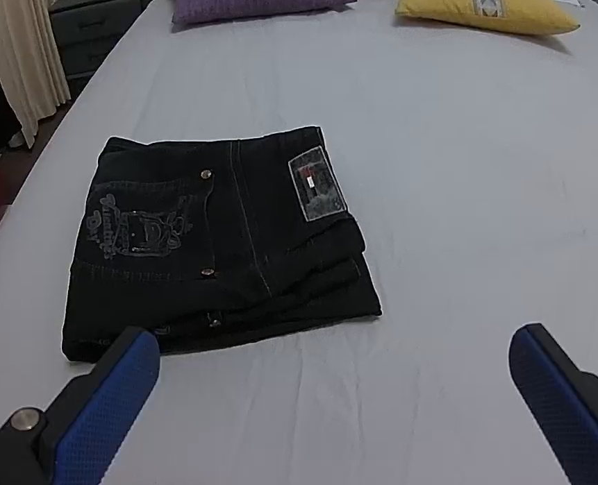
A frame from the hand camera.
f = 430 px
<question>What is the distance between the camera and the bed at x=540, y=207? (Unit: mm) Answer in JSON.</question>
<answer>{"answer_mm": 407}</answer>
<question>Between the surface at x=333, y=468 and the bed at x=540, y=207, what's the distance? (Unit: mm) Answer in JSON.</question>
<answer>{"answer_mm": 339}</answer>
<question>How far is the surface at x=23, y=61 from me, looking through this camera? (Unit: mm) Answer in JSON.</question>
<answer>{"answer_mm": 1519}</answer>
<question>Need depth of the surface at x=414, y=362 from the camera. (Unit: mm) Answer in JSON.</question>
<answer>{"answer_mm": 294}</answer>
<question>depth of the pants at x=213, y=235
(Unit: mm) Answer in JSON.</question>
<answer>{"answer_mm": 358}</answer>
